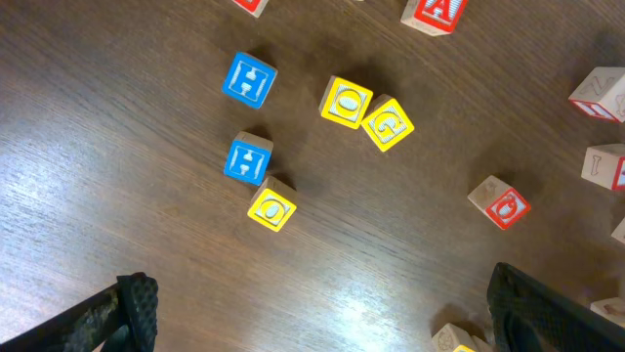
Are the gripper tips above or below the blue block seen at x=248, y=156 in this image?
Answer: Below
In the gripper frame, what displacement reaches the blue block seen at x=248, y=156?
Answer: 1.9 inches left, 0.8 inches down, 6.1 inches forward
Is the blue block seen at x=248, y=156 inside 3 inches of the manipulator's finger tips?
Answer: No
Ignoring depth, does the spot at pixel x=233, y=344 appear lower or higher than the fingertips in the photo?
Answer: Lower
